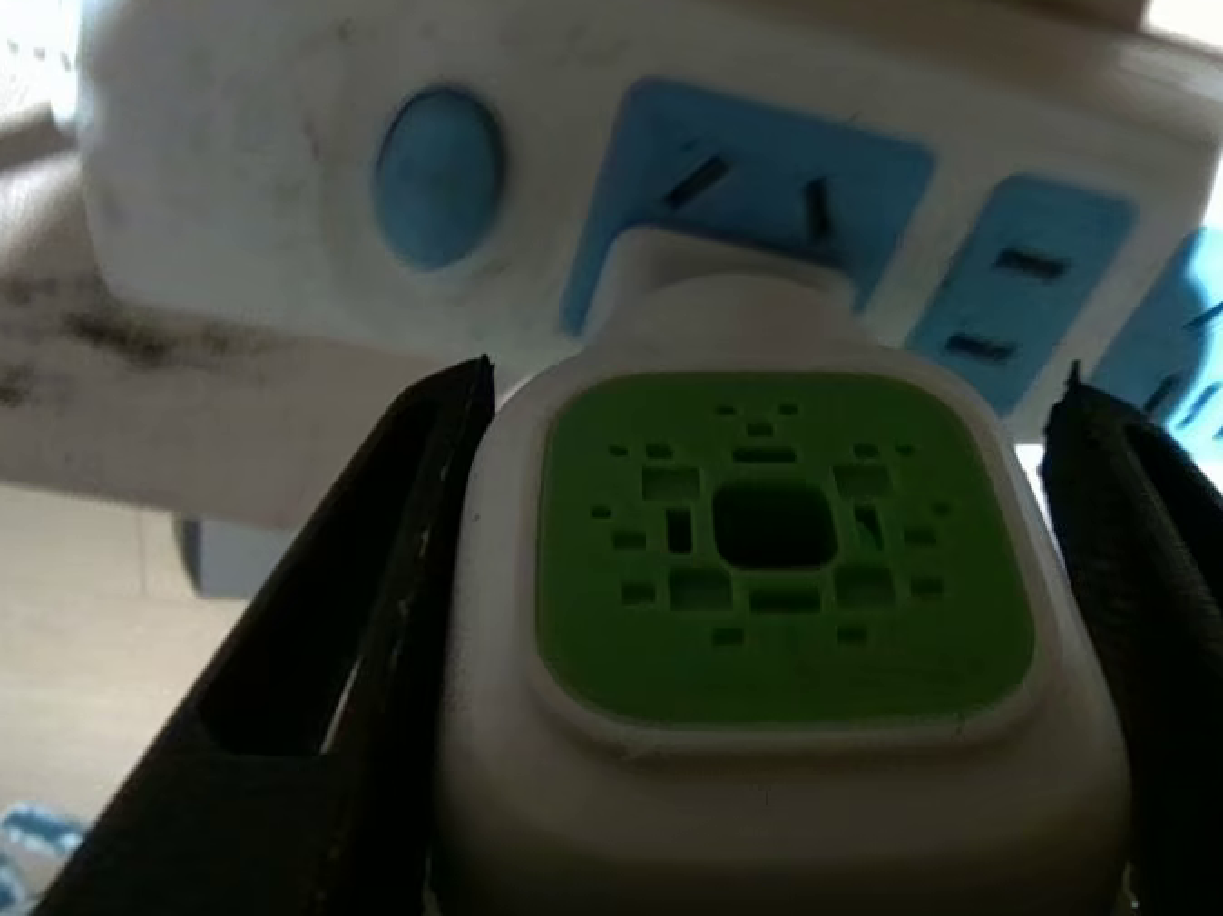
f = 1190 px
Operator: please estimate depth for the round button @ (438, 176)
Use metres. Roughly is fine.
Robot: approximately 0.13 m
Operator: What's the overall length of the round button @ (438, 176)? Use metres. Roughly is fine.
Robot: approximately 0.02 m
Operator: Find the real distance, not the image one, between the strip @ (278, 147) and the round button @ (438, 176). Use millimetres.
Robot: approximately 17 mm
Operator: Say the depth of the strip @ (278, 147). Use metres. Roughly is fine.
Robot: approximately 0.13 m
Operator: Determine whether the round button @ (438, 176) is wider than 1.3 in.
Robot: no
